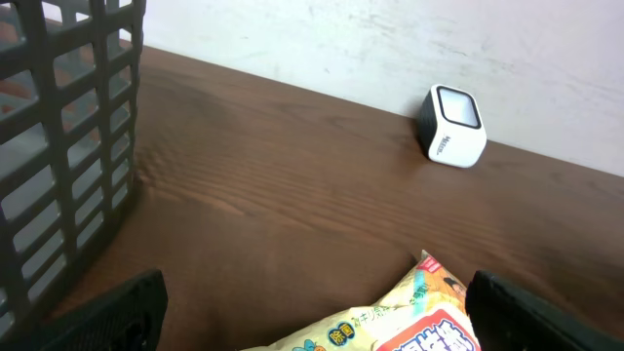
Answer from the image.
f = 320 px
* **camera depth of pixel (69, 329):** 6.1 cm.
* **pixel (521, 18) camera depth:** 49.9 cm.
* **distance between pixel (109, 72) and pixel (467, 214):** 41.2 cm.
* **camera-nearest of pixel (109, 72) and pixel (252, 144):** Pixel (109, 72).
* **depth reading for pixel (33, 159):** 12.9 cm.
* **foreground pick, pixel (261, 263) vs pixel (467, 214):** Pixel (261, 263).
